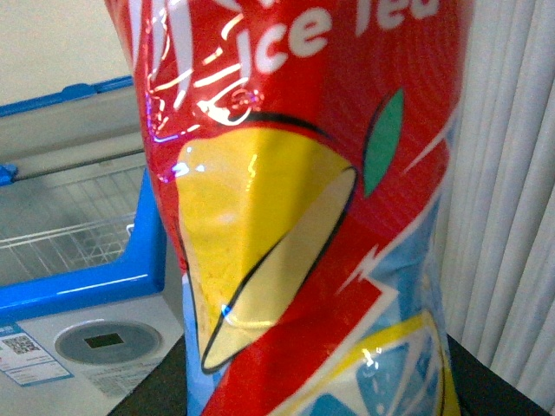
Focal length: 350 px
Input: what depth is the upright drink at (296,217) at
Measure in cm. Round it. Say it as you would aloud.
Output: six centimetres
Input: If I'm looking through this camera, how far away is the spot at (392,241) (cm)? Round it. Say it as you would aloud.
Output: six centimetres
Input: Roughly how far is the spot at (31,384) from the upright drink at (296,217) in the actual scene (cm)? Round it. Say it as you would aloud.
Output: forty-nine centimetres
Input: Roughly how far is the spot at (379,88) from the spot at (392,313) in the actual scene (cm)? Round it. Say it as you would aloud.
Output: four centimetres
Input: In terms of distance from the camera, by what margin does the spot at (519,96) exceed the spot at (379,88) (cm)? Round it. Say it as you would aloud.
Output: thirty-one centimetres
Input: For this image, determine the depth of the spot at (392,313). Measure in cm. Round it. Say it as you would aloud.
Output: six centimetres
